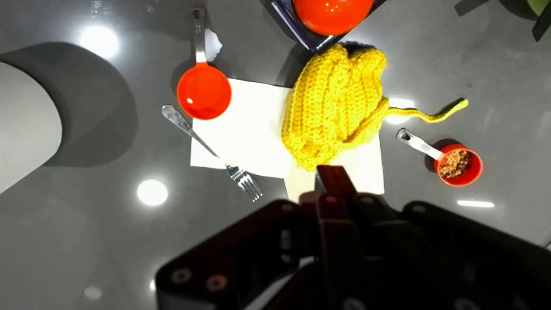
<question>If I'm looking through this camera, how far away is the spot at pixel (513,129) in m? Just the number.</question>
<answer>0.508</answer>
<question>Camera distance of the button near (333,17) in m? Just the number.</question>
<answer>0.336</answer>
<question>Please give distance of the spot at pixel (180,197) from the button near (333,17). Use m. Just the number.</question>
<answer>0.370</answer>
<question>Compute the depth of the spot at pixel (180,197) in camera coordinates. Use m. Just the number.</question>
<answer>0.535</answer>
<question>Is distance camera to the spot at pixel (157,263) smaller than 0.99 m? Write 1 for yes and 0 for no.</question>
<answer>1</answer>
<question>Give the depth of the spot at pixel (135,188) relative to the camera. Use m. Just the number.</question>
<answer>0.525</answer>
<question>Tell me the distance from the viewpoint to the spot at pixel (452,191). Use m. Just the number.</question>
<answer>0.552</answer>
<question>Which is the closer of the two, the spot at pixel (383,62) or the spot at pixel (391,146)?</question>
<answer>spot at pixel (383,62)</answer>
